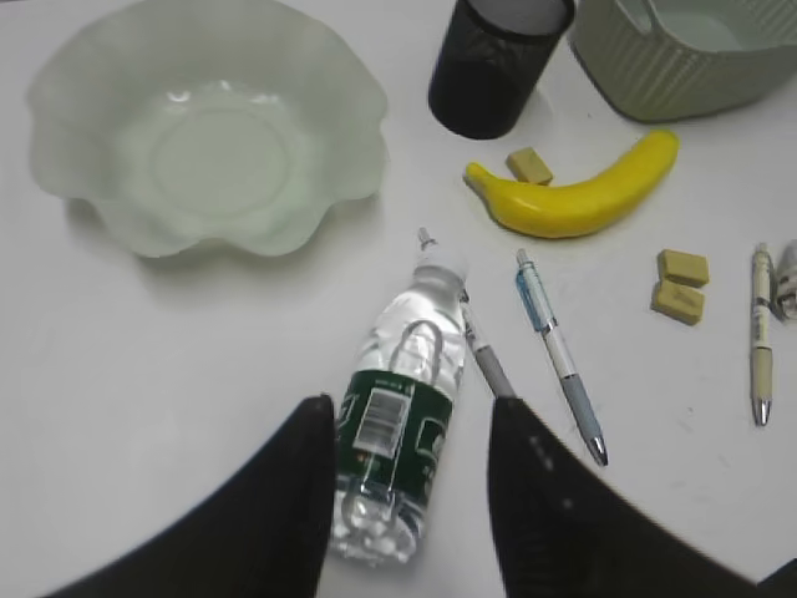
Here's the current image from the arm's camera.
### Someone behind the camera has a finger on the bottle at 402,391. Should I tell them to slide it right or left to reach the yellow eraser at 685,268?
right

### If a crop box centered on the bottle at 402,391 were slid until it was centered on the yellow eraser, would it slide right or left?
right

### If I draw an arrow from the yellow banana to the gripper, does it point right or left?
left

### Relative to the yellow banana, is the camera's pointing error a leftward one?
yes

